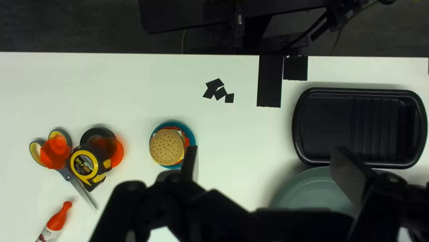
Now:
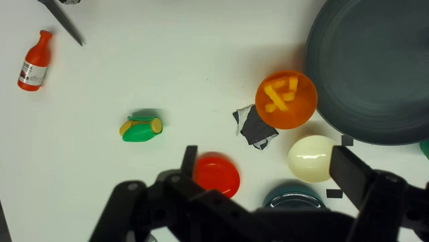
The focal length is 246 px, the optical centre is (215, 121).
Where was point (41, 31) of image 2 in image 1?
[64, 203]
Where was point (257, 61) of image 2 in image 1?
hidden
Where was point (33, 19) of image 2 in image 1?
[58, 189]
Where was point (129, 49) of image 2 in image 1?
hidden
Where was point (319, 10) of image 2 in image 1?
[271, 191]
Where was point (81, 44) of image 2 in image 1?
[96, 209]
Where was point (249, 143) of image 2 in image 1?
out of view
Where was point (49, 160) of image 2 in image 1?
out of view
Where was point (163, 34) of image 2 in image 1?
hidden
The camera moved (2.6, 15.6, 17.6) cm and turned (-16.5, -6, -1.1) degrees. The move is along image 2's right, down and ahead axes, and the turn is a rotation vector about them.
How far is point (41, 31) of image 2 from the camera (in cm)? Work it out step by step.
Same point in image 1: (64, 203)
Lens distortion: small
Corrected for the turn = (64, 203) rotated by (16.5, 6, 1.1) degrees = (103, 125)
Parallax in y = 125 - 31 = 94 px
Pixels from centre = 125 - 121 = 4 px
Depth = (focal length * move down - pixels from centre * move ahead) / parallax = (246 * 15.6 - 4 * 17.6) / 94 = (3837.6 - 70.4) / 94 = 3767.2 / 94 = 40.1 cm
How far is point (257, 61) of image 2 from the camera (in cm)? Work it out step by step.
Same point in image 1: hidden, so can't triangulate
Depth by eye ≈ 38.3 cm
